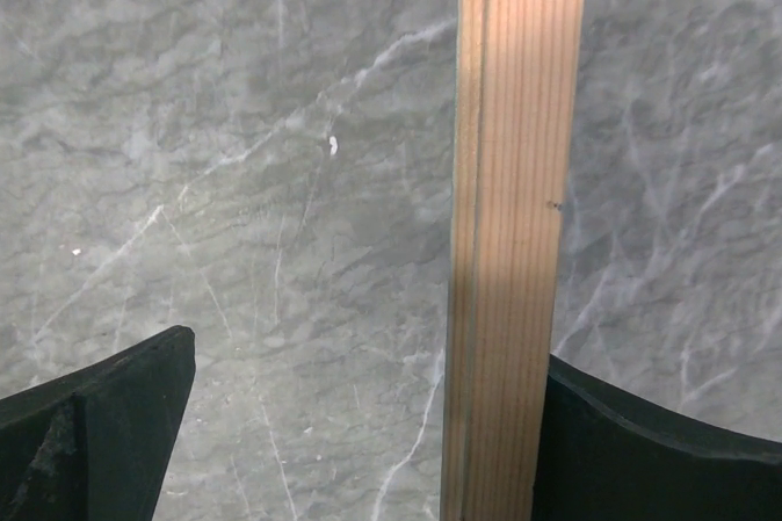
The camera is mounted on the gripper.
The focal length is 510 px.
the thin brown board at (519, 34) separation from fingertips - 96 millimeters
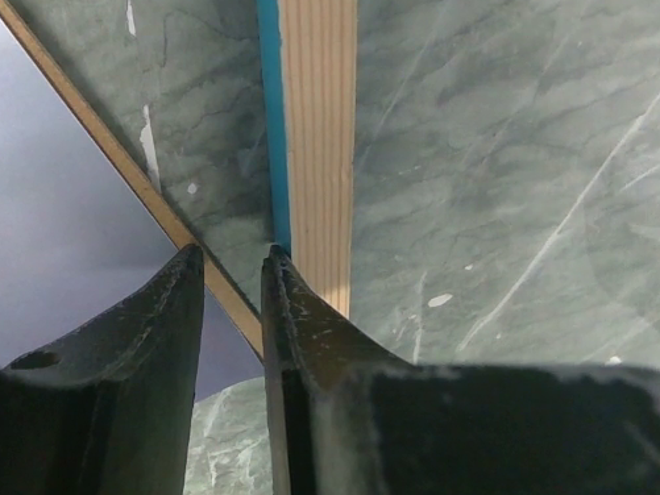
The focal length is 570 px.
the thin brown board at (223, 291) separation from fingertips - 20 millimeters
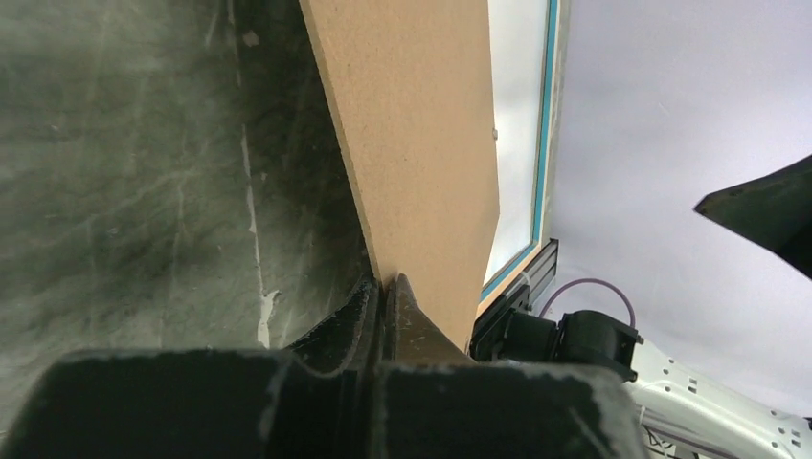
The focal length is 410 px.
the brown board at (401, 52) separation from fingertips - 85 millimeters
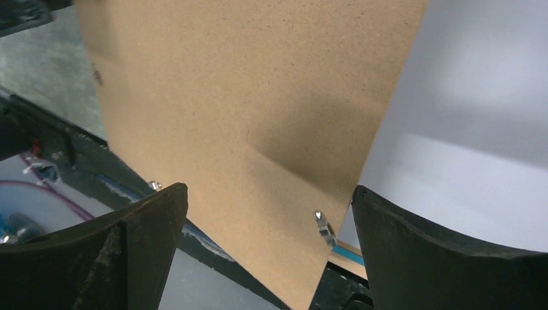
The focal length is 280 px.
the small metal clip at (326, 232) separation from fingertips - 53 millimeters
